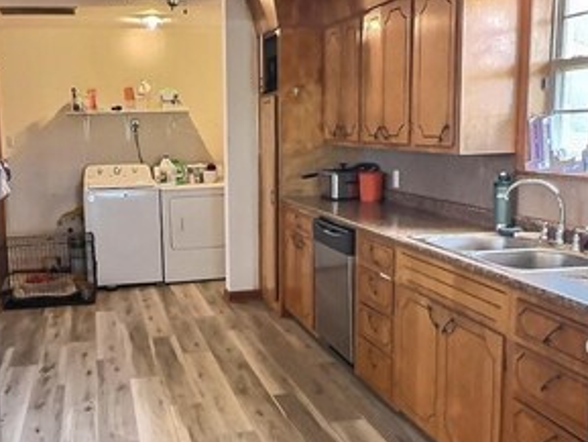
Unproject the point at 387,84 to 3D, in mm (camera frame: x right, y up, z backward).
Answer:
(499, 744, -3680)

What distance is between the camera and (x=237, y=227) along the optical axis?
510 cm

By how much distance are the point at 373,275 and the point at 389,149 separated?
99 cm

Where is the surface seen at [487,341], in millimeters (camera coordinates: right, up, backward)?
(661, -415, -2374)

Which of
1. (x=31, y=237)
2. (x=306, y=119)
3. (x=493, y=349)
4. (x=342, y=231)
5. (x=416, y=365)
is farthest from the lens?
(x=31, y=237)

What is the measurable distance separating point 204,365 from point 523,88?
7.35 feet

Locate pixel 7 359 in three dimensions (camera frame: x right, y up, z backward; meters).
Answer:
(-1.74, -0.84, -3.88)

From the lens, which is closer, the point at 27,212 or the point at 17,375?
the point at 17,375

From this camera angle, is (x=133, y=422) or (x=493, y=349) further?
(x=133, y=422)

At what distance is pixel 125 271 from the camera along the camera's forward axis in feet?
18.1

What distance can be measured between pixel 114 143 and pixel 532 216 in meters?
4.37

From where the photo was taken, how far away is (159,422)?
3.10m

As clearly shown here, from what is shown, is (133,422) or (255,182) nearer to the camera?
(133,422)

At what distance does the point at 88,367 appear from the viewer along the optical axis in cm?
378

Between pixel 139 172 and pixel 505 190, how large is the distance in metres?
3.77

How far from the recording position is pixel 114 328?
4.48 metres

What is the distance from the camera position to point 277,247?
4.80 meters

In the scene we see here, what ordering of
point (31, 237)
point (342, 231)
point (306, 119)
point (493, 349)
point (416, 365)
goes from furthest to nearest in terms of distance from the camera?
point (31, 237)
point (306, 119)
point (342, 231)
point (416, 365)
point (493, 349)

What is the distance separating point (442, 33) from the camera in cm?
311

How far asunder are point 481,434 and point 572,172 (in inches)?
45.3

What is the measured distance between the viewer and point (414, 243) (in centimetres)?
287

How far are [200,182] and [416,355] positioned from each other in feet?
11.2

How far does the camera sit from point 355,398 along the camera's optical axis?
3.43 m
